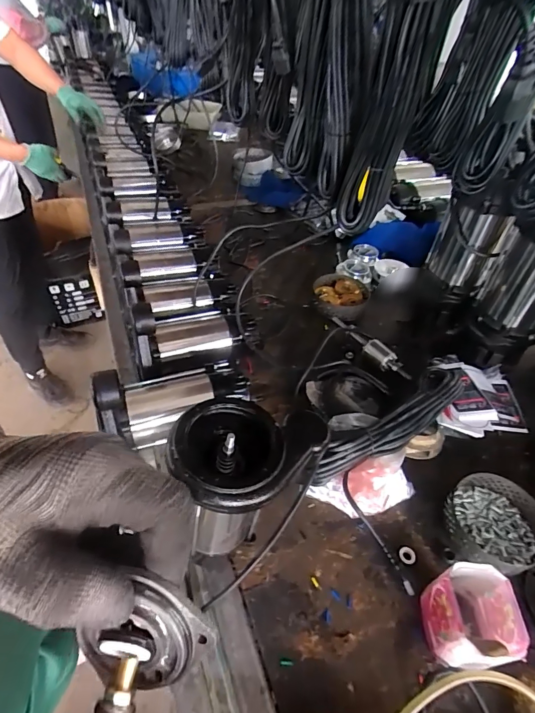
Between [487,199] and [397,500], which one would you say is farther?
[487,199]

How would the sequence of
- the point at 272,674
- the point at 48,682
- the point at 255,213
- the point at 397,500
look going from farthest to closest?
the point at 255,213, the point at 397,500, the point at 272,674, the point at 48,682

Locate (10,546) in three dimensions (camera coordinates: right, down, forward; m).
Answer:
(-0.104, 0.077, 0.162)

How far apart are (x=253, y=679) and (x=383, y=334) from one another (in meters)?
0.648

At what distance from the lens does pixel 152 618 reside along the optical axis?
180 mm

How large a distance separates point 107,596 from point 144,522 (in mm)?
30

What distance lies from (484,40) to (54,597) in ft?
3.006

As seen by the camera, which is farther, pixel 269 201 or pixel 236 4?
pixel 269 201

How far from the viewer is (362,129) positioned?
49.8 cm

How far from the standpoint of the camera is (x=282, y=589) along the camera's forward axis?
525 millimetres

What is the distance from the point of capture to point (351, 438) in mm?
591

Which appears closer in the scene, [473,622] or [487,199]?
[473,622]

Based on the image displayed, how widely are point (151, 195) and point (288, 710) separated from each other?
1121mm

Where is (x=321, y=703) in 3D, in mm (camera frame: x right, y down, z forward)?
(60, 388, 448)

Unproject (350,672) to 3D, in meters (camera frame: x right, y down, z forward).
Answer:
(0.098, 0.370, 0.470)

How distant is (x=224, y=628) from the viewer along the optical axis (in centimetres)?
48.9

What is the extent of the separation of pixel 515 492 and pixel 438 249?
528 millimetres

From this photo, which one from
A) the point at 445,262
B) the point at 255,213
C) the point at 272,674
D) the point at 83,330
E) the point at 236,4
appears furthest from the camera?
the point at 83,330

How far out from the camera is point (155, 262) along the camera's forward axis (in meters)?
0.888

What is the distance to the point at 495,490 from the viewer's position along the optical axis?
2.080 feet

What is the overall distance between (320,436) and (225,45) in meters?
0.814

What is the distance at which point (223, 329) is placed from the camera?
0.752m

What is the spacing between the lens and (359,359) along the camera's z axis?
2.655 feet
